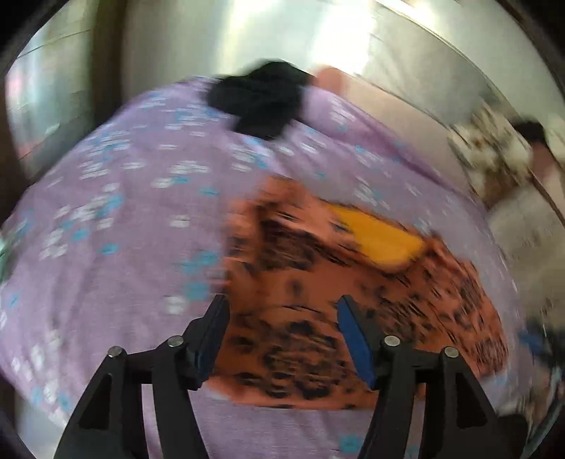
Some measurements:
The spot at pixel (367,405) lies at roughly 0.153 m from the camera.
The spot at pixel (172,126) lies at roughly 0.392 m from the camera.
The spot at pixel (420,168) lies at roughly 0.566 m from the camera.
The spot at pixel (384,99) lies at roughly 0.526 m from the camera.
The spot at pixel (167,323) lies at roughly 0.164 m from the camera.
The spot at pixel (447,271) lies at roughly 0.266 m from the camera.
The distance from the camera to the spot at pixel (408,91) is 0.545 m.
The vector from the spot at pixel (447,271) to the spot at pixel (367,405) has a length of 0.238 m.
